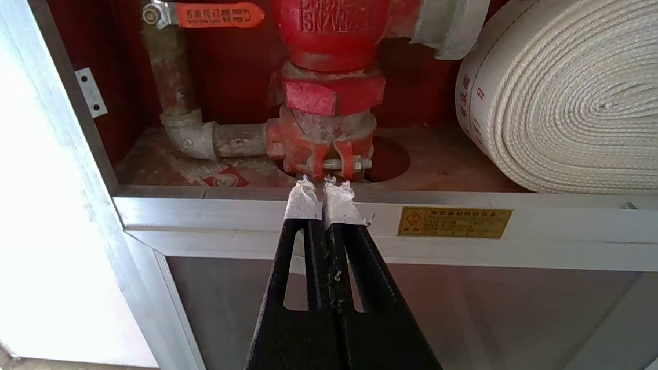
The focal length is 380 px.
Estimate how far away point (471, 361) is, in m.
0.478
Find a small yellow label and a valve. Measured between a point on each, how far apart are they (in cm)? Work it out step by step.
Small yellow label: at (453, 222), depth: about 33.2 cm
Valve: at (221, 18), depth: about 28.5 cm
Difference in the image plane: about 25.4 cm
Depth difference = 33.2 - 28.5 = 4.7 cm
Distance = sqrt(difference in the image plane^2 + depth difference^2) = sqrt(25.4^2 + 4.7^2) = 25.8 cm
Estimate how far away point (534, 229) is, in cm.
33.1
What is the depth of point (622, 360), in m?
0.445
